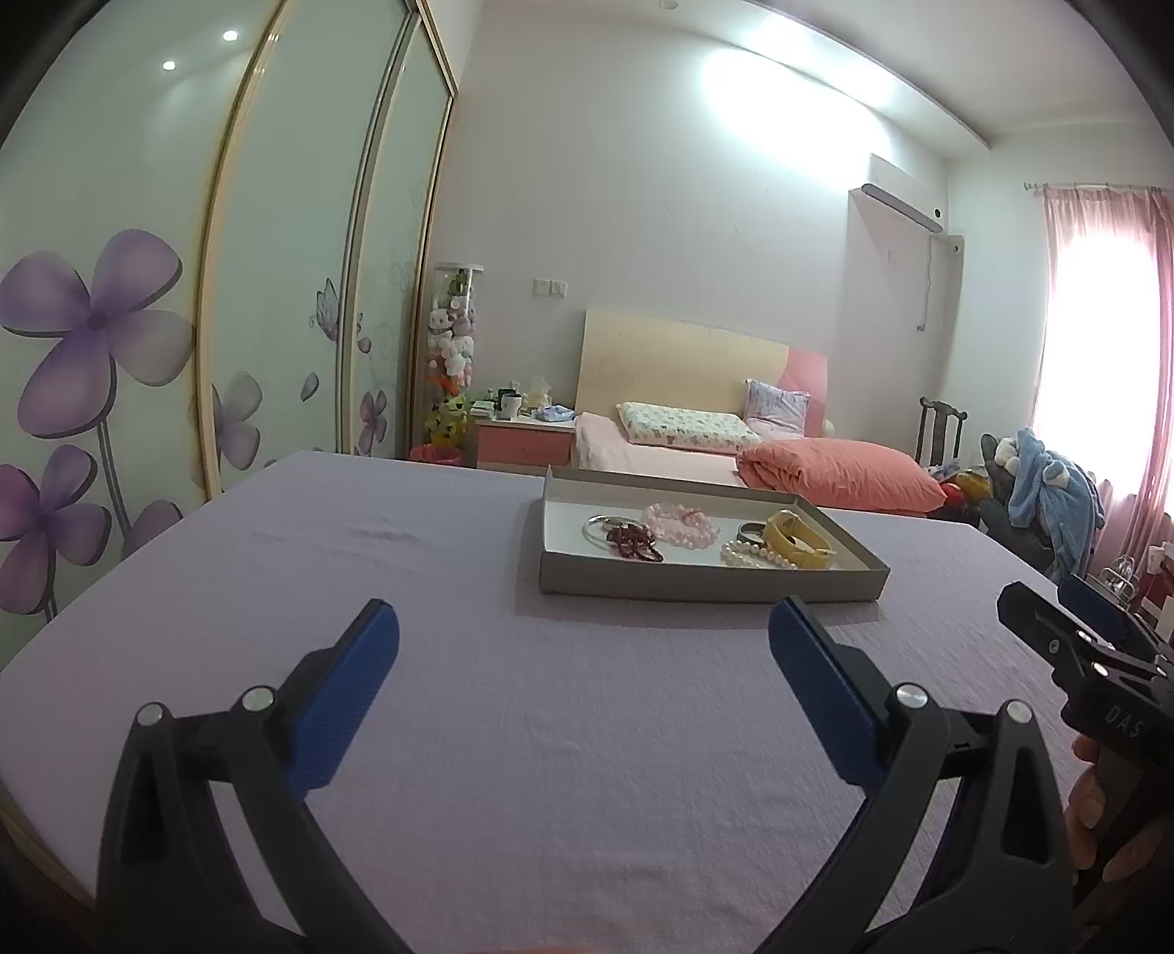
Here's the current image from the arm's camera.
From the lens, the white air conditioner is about 1.936 m away.
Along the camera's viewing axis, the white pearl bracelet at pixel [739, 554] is 0.427 m out.
